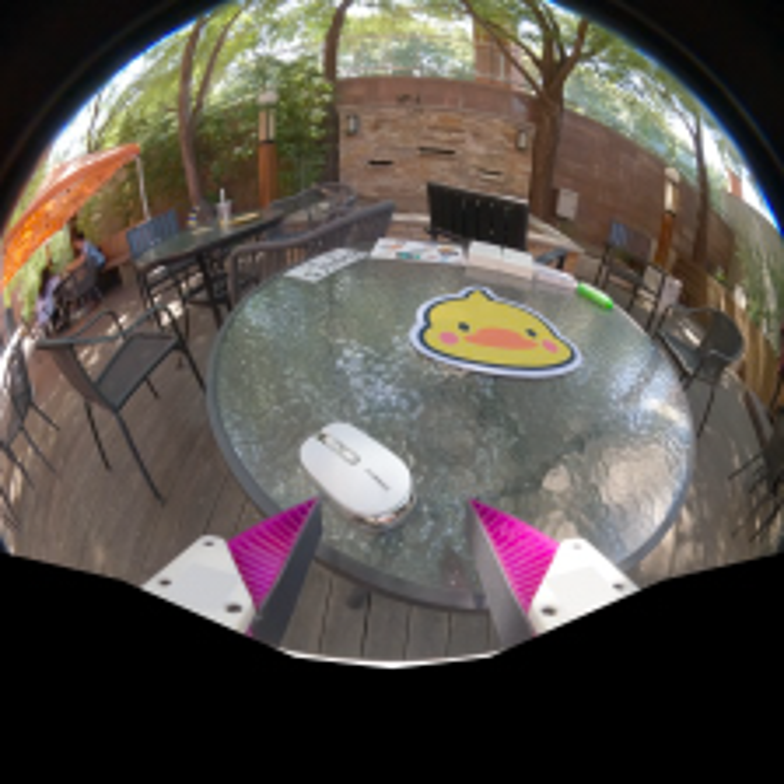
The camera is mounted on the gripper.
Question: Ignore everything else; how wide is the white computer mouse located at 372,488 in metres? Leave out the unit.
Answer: 0.054

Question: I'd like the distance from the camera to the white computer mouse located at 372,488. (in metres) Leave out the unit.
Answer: 0.212

